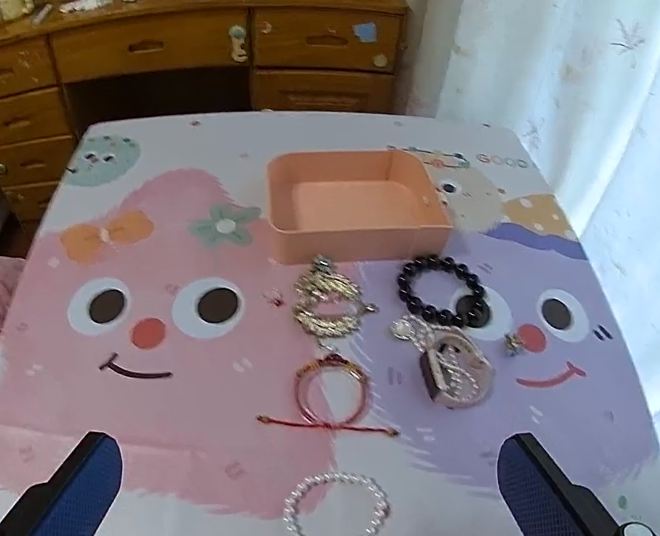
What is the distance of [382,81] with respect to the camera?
1.034 meters

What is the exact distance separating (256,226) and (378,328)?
0.577 ft

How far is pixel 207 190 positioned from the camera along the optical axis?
0.519m

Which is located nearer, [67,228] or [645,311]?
[645,311]

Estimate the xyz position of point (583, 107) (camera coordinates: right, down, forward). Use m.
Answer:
(0.323, -0.211, 0.480)

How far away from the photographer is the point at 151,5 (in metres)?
0.828

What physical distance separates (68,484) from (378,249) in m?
0.395

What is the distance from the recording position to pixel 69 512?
72 millimetres

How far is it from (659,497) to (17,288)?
0.709 m

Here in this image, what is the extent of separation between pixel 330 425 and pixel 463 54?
0.609m

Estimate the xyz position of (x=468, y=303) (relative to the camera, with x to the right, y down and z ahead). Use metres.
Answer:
(0.140, 0.034, 0.437)

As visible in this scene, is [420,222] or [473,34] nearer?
[420,222]

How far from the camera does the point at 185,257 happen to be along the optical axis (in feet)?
1.473

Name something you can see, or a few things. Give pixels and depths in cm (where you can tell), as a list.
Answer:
- empty peach tray (354, 206): 51.4 cm
- small earring (511, 342): 40.8 cm
- black bead bracelet (442, 294)
- red cord bracelet (330, 395)
- pearl-wrapped watch (452, 374): 38.3 cm
- wooden desk (191, 43): 91.4 cm

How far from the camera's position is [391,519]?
0.300 meters

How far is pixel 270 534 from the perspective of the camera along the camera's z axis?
0.286 meters

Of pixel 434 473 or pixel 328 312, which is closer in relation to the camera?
pixel 434 473

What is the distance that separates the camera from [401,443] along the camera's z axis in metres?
0.342
